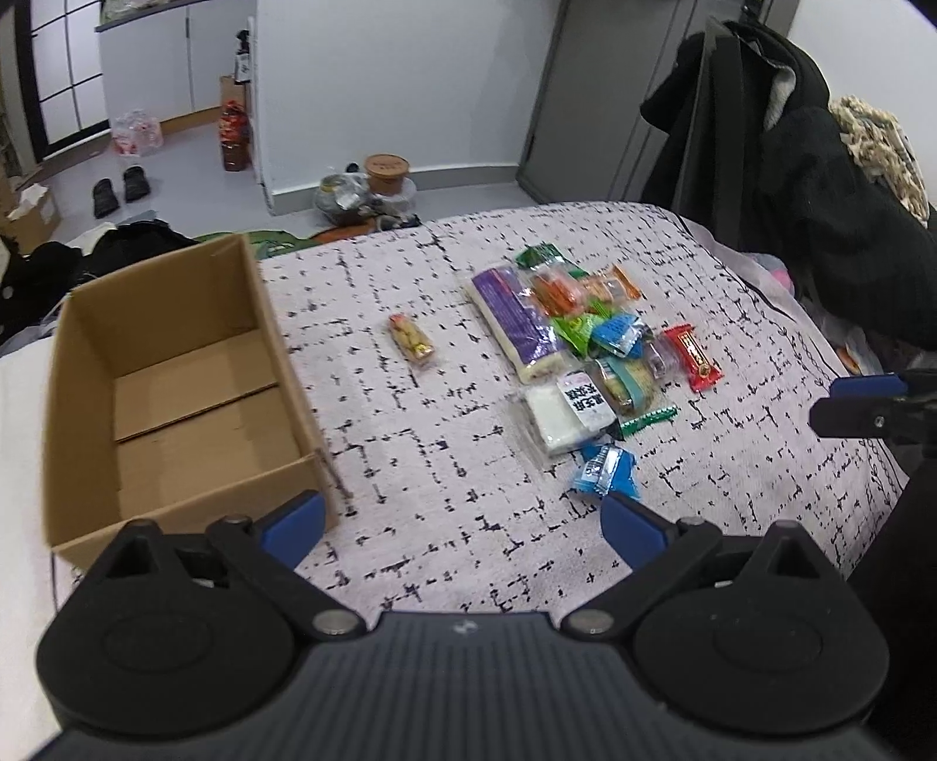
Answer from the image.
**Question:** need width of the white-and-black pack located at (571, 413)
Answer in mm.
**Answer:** I'd put it at 72 millimetres.

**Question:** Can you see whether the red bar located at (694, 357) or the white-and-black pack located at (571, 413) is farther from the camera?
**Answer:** The red bar is deeper.

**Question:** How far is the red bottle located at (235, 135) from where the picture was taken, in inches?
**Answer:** The red bottle located at (235, 135) sits about 49.0 inches away.

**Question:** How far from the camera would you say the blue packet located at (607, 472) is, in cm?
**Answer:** Roughly 27.7 centimetres.

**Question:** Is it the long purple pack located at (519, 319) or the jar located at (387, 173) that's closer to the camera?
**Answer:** The long purple pack is closer to the camera.

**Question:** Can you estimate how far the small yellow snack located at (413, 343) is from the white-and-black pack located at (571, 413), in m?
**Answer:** Roughly 0.135 metres in a straight line.

